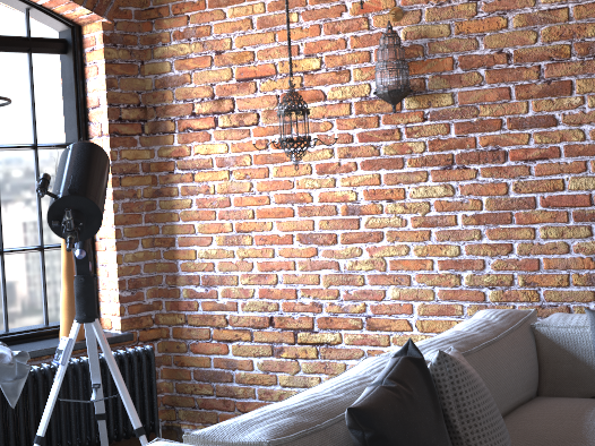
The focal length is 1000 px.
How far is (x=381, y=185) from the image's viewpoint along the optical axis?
15.1ft

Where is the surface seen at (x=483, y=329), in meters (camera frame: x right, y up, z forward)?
(0.69, -0.40, 3.74)

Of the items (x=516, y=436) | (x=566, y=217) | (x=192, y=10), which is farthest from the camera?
(x=192, y=10)

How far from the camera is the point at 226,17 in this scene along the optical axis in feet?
16.3

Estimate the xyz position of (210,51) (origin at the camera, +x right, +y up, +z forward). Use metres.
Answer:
(-0.44, 0.86, 5.03)

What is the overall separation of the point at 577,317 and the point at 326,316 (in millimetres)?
1293

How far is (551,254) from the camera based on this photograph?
421 cm

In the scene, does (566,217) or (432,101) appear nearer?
(566,217)

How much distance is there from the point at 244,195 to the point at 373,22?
1081 millimetres

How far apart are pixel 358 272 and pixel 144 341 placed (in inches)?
50.3

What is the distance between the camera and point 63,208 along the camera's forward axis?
13.0ft

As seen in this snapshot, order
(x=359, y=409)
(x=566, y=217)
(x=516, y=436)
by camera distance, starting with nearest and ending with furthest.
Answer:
1. (x=359, y=409)
2. (x=516, y=436)
3. (x=566, y=217)

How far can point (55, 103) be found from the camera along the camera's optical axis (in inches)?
1640

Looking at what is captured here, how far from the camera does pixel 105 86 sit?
534 cm

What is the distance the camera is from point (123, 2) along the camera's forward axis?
5.17 metres

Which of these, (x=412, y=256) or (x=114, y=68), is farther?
(x=114, y=68)

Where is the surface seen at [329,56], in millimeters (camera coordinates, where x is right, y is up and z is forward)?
(151, 783, 4683)

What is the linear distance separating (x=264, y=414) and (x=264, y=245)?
2.41 meters

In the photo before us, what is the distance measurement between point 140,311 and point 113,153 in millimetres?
833

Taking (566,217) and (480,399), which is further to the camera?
(566,217)

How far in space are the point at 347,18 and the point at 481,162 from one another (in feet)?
3.06

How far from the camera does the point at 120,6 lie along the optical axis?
5.16 meters

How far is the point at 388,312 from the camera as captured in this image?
4.62 metres
